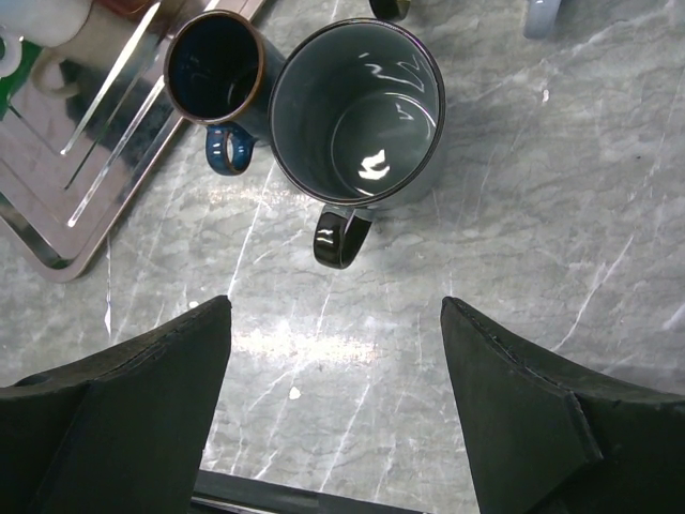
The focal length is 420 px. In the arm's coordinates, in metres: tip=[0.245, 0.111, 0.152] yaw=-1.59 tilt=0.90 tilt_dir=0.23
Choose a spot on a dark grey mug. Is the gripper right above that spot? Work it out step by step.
Dark grey mug: at (358, 106)
Spot straight below the gripper: (407, 278)
Offset right in the image ~ -0.031 m
Offset up in the image ~ 0.115 m
Image right, in the arm's axes = (cos(yaw), sin(yaw)) = (cos(-1.59), sin(-1.59)) = (-0.019, -1.000)
Image up, in the arm's axes = (-sin(yaw), cos(yaw)) = (1.000, -0.019)
Move = offset right * image right + offset up * image up = -0.031 * (-0.019, -1.000) + 0.115 * (1.000, -0.019) = (0.116, 0.029) m
Goal = tip + move = (0.245, 0.111) + (0.116, 0.029) = (0.361, 0.140) m
Distance to move = sqrt(0.116**2 + 0.029**2) = 0.120 m
Lined up (within 0.02 m)? 0.120 >= 0.02, so no
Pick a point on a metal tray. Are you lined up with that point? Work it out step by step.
Metal tray: at (77, 154)
Spot straight below the gripper: (407, 278)
Offset right in the image ~ -0.284 m
Offset up in the image ~ 0.102 m
Image right, in the arm's axes = (cos(yaw), sin(yaw)) = (cos(-1.59), sin(-1.59)) = (-0.019, -1.000)
Image up, in the arm's axes = (-sin(yaw), cos(yaw)) = (1.000, -0.019)
Move = offset right * image right + offset up * image up = -0.284 * (-0.019, -1.000) + 0.102 * (1.000, -0.019) = (0.107, 0.282) m
Goal = tip + move = (0.245, 0.111) + (0.107, 0.282) = (0.352, 0.393) m
Distance to move = sqrt(0.107**2 + 0.282**2) = 0.302 m
Lined up (within 0.02 m)? 0.302 >= 0.02, so no
